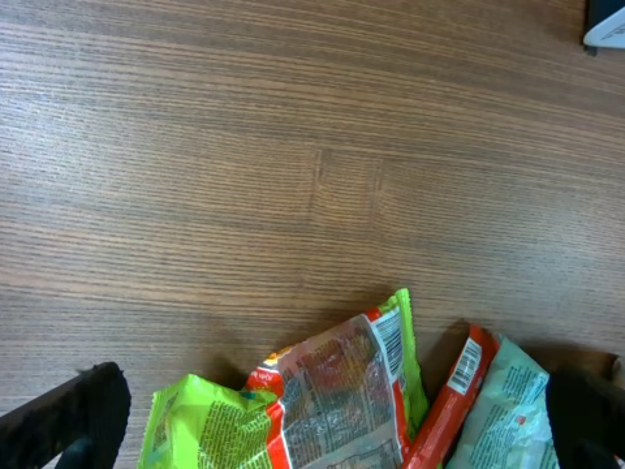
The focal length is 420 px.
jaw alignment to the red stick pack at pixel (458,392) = 0.073 m to the right / 0.126 m down
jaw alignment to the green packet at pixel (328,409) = 0.005 m to the left / 0.105 m down
